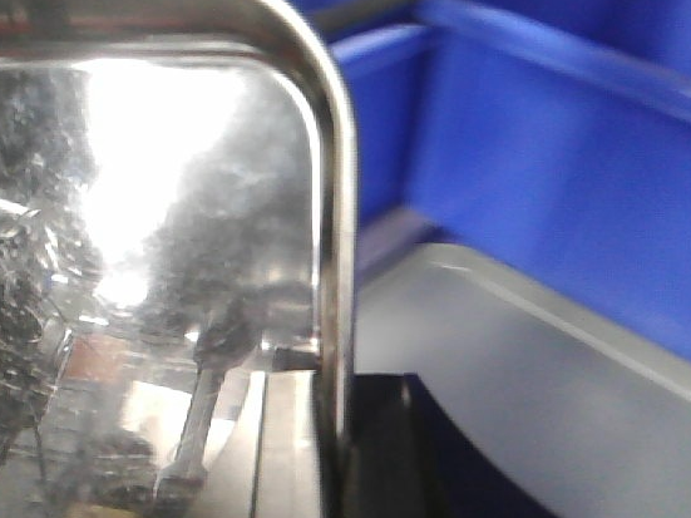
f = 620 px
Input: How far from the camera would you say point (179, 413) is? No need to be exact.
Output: 13 cm.
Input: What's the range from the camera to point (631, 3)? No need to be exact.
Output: 66 cm.
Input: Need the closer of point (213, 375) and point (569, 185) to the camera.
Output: Point (213, 375).
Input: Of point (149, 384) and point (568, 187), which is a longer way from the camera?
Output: Point (568, 187).
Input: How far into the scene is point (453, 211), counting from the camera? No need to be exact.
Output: 48 cm.
